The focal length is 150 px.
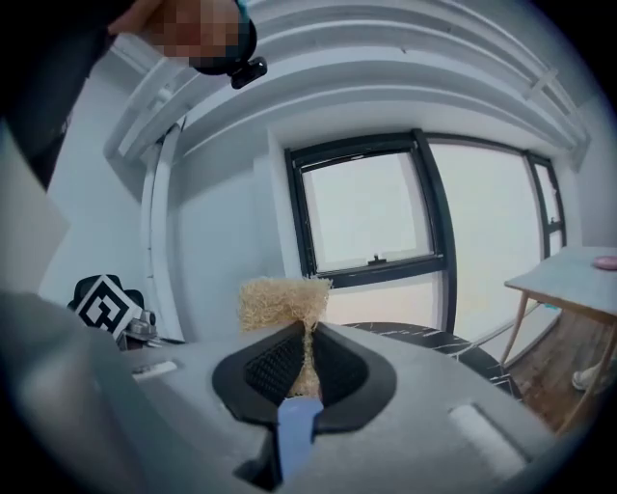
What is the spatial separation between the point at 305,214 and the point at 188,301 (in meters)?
0.95

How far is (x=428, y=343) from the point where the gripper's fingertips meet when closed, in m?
0.56

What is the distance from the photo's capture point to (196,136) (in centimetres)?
71.6

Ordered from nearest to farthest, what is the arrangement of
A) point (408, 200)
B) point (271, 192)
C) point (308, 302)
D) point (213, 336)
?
point (308, 302), point (271, 192), point (213, 336), point (408, 200)

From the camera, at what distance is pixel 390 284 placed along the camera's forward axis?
83.3cm

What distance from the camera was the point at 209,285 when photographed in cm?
71.0

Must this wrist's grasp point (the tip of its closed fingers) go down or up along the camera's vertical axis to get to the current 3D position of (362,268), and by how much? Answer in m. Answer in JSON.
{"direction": "down", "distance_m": 0.083}

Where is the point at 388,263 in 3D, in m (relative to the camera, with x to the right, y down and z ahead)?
(0.484, 0.107, 0.816)

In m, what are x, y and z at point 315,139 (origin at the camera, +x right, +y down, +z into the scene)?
(0.042, -0.688, 0.815)

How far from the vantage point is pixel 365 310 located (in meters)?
0.87

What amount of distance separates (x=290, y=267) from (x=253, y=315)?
0.58m

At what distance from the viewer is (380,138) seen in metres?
0.78

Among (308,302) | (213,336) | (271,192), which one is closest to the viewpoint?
(308,302)

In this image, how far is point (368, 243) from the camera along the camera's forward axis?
0.89 metres

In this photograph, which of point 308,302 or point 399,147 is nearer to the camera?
point 308,302

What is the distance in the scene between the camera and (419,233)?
0.82 metres

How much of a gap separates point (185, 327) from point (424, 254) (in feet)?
5.63

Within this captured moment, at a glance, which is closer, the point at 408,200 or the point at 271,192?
the point at 271,192

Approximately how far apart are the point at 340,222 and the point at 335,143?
53.5 cm

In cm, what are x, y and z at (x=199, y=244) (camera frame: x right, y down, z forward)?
(-63.6, -1.0, 72.4)

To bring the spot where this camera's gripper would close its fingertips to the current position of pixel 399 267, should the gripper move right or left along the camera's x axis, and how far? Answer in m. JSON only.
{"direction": "right", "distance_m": 0.546}

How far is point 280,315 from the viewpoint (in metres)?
0.11

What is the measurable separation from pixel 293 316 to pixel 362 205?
91.7 cm

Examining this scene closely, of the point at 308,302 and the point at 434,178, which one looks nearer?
the point at 308,302

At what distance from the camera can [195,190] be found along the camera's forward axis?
28.87 inches

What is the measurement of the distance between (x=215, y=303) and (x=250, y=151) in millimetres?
842

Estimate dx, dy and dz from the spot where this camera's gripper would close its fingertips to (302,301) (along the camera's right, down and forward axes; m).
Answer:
(0.002, -0.010, 0.003)
